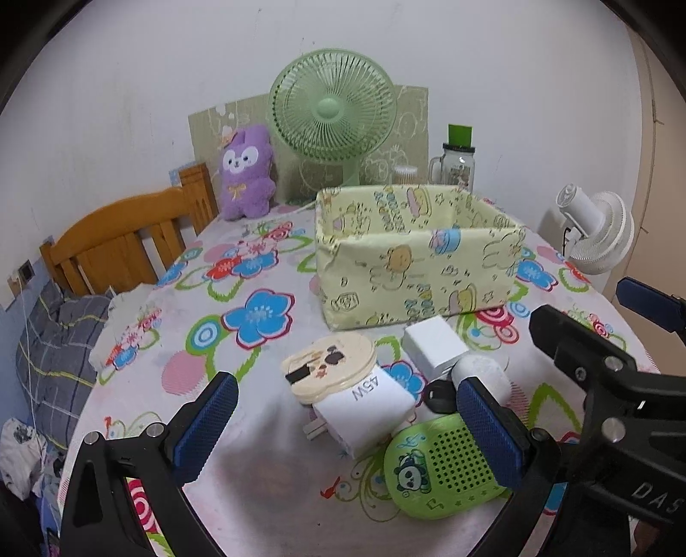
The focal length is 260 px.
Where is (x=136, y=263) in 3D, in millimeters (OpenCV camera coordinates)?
(-685, -118, 657)

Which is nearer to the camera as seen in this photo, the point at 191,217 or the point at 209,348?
the point at 209,348

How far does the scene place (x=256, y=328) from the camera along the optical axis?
0.877 feet

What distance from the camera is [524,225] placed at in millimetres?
452

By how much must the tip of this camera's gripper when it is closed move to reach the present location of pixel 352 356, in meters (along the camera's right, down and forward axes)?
(0.005, 0.008, 0.064)

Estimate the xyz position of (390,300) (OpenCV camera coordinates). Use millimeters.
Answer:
(40, 0, 232)

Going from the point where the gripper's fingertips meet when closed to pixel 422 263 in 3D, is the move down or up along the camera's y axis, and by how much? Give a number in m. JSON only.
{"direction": "up", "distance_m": 0.064}

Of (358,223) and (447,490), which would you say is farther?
(358,223)

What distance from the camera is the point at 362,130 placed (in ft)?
1.191

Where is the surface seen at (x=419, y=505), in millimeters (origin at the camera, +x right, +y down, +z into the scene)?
(45, 125, 119)

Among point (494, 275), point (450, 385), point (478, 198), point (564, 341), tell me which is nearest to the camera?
point (564, 341)

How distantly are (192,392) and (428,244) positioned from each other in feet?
0.795

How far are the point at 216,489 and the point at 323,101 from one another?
0.483m

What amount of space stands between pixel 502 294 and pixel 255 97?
0.643 meters

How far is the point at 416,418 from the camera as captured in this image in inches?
7.02

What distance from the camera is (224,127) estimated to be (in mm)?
496

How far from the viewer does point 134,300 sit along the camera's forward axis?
17.48 inches

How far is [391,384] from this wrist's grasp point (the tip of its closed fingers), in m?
0.061

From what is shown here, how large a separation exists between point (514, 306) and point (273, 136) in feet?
1.946

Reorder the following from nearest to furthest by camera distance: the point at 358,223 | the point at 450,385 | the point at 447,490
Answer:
the point at 447,490 → the point at 450,385 → the point at 358,223

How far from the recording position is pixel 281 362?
23.1 centimetres

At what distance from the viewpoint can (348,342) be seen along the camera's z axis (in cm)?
21.8

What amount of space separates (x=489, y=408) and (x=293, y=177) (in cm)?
64.5

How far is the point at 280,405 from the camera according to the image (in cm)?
19.5

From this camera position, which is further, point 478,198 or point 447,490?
point 478,198

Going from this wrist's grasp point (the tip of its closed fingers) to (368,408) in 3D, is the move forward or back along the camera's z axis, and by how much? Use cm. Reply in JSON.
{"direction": "forward", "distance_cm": 3.2}

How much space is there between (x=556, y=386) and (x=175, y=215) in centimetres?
83.0
